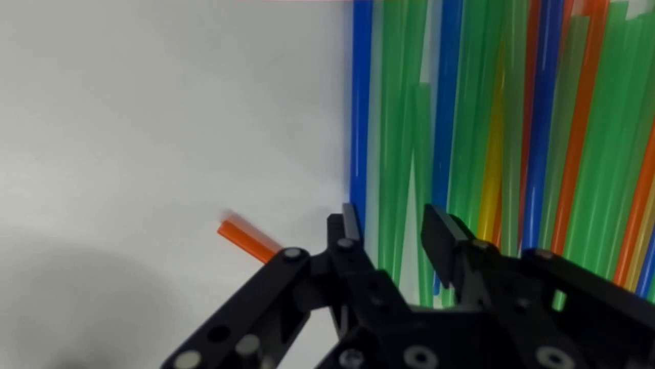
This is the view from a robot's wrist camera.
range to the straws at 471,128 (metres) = 0.17
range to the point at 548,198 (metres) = 0.18
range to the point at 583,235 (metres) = 0.19
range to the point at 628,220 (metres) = 0.19
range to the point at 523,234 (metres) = 0.19
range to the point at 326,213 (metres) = 0.18
